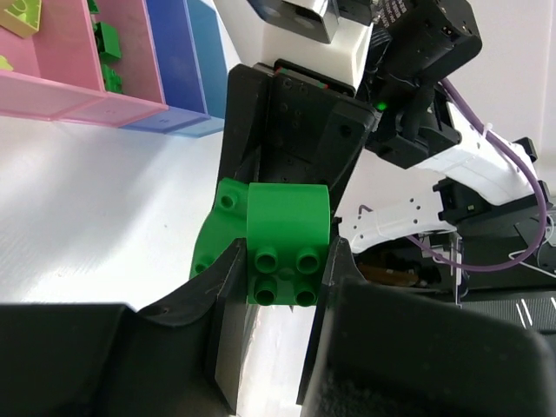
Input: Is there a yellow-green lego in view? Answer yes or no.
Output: yes
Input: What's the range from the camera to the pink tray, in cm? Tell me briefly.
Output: Along the camera's viewing axis, the pink tray is 24.4 centimetres out.
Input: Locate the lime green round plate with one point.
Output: No lime green round plate in view, so I can't say.
